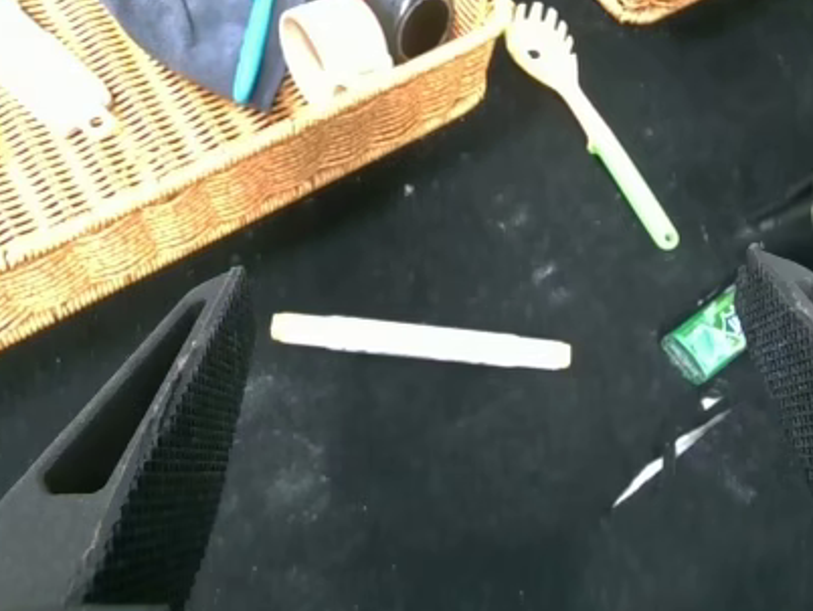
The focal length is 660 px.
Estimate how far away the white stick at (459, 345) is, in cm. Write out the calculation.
Physical size ≈ 15.3 cm
Opposite edges: (271, 326), (569, 357)
Apparent size = sqrt((569 - 271)^2 + (357 - 326)^2) = 300 px
Distance = focal length * physical size / apparent size = 660 * 15.3 / 300 = 33.7 cm
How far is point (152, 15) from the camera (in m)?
0.334
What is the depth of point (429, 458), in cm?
32.3
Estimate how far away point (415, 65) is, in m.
0.323
